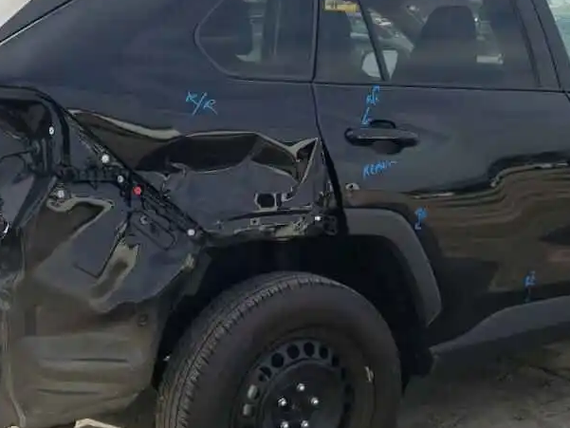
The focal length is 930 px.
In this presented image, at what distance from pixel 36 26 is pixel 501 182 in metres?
1.67

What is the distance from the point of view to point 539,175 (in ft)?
11.1

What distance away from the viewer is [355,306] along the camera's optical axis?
2932 millimetres

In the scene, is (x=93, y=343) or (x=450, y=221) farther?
(x=450, y=221)

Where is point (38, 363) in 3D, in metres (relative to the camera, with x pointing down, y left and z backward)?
(0.41, 0.67, -2.56)

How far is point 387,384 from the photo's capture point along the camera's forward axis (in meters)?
3.05

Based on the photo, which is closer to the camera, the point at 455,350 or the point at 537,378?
the point at 455,350

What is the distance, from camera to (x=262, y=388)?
281 centimetres

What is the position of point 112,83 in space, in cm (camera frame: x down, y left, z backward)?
(-36, 48, -258)

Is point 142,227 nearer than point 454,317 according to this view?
Yes

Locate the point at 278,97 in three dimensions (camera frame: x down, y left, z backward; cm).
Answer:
(-36, 2, -285)

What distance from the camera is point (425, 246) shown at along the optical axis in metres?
3.13

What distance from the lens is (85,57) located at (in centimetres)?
258

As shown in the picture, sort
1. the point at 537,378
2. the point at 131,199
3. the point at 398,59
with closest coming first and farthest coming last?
the point at 131,199 → the point at 398,59 → the point at 537,378

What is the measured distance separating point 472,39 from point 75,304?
5.74 feet

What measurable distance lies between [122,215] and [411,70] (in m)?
1.18

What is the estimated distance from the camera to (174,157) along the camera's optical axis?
8.68ft

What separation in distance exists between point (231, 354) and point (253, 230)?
0.37 metres

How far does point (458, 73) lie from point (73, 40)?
4.58ft

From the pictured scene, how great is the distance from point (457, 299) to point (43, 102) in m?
1.59

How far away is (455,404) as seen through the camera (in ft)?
13.0

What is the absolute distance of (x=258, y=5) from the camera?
290 centimetres

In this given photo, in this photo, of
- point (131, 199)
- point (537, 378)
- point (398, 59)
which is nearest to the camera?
point (131, 199)
